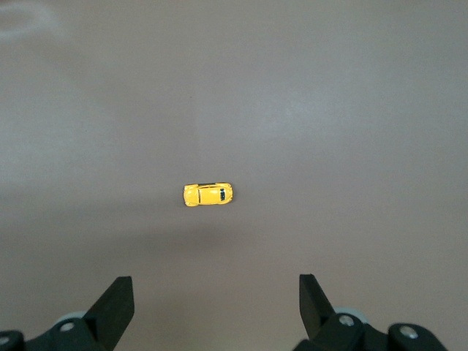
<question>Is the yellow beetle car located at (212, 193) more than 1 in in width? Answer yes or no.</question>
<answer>yes</answer>
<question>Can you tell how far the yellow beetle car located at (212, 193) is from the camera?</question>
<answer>59.4 cm, roughly.</answer>
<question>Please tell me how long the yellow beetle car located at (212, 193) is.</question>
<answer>10.2 cm end to end.</answer>
